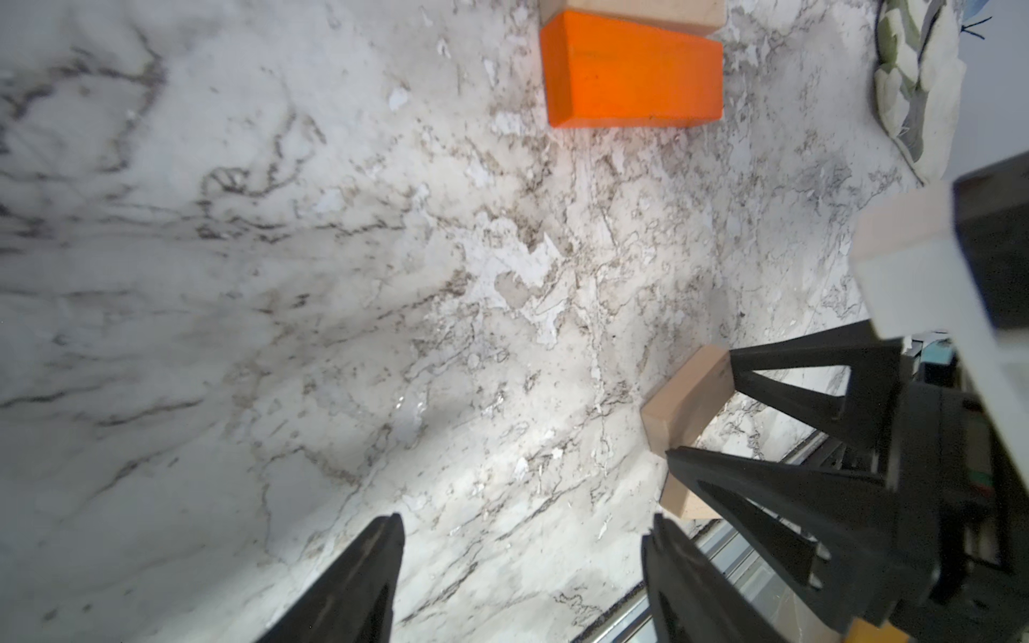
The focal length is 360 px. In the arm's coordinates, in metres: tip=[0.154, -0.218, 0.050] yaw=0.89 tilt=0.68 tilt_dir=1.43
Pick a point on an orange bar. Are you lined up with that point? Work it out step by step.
Orange bar: pixel (628, 73)
Going straight down, the gripper lands at: (455, 466)
Error right in the image: about 0.061 m
Error up in the image: about 0.128 m
Image right, in the arm's axes = (cos(yaw), sin(yaw)) = (cos(0.89), sin(0.89)) = (0.629, 0.777)
Image up, in the arm's axes = (-sin(yaw), cos(yaw)) = (-0.777, 0.629)
Move = error right * image right + error up * image up = 0.061 * (0.629, 0.777) + 0.128 * (-0.777, 0.629) = (-0.061, 0.128) m
Goal = tip + move = (0.154, -0.218) + (-0.061, 0.128) = (0.093, -0.090) m
Length of the move = sqrt((-0.061)^2 + 0.128^2) = 0.142 m
Lined up (within 0.02 m)? 0.142 >= 0.02, so no
